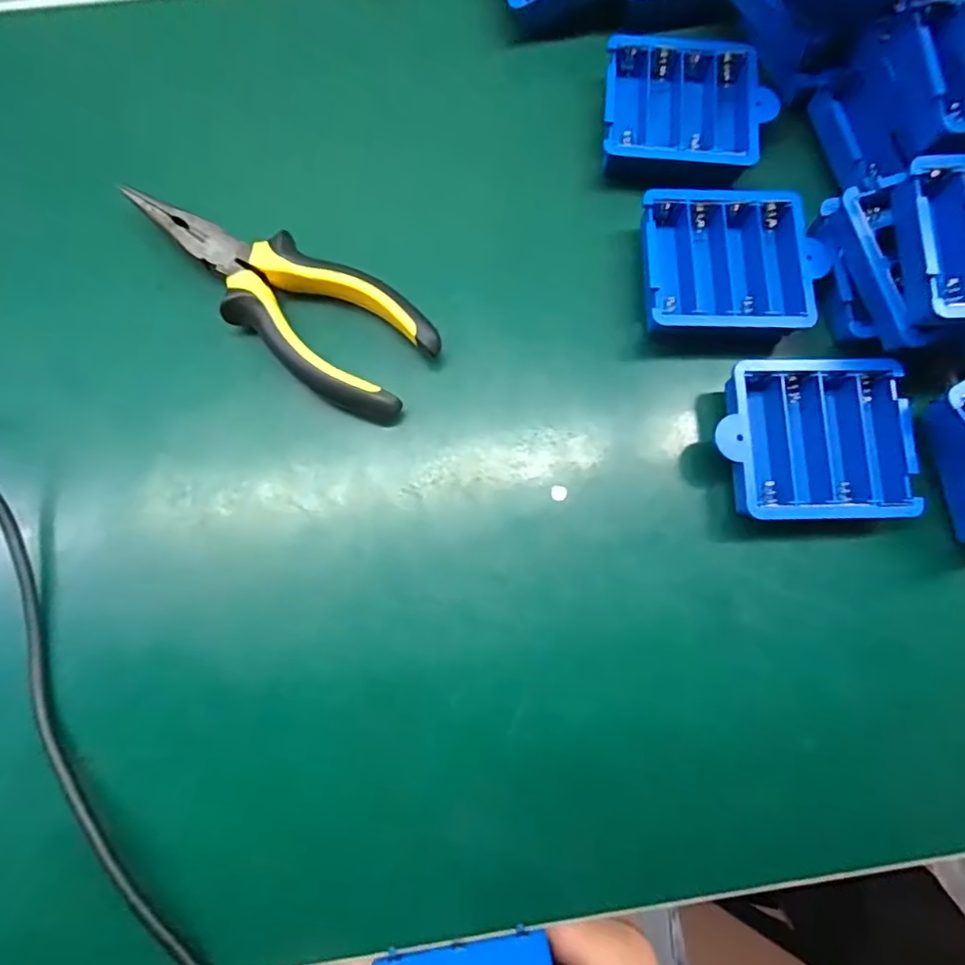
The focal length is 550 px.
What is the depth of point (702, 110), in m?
0.245
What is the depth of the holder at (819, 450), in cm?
22.6
